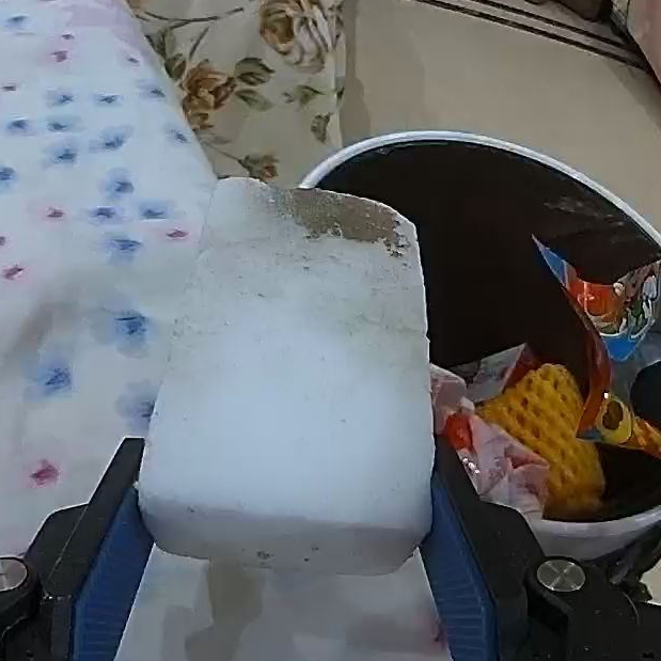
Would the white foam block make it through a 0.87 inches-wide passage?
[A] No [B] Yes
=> A
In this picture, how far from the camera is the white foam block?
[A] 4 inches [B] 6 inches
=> A
